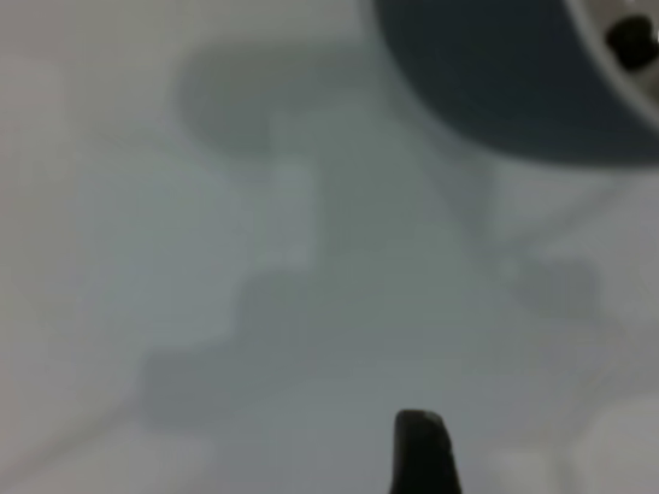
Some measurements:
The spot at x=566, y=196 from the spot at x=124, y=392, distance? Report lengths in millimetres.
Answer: Best guess: 137 millimetres.
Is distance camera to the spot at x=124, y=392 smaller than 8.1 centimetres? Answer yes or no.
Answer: No
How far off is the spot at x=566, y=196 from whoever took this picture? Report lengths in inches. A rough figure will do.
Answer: It's roughly 8 inches from the lens.
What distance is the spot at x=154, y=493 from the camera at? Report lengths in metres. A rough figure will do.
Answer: Roughly 0.21 metres from the viewpoint.
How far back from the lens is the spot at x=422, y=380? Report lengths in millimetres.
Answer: Its depth is about 218 millimetres.
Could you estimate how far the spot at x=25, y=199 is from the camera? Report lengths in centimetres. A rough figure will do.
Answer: Close to 19 centimetres.
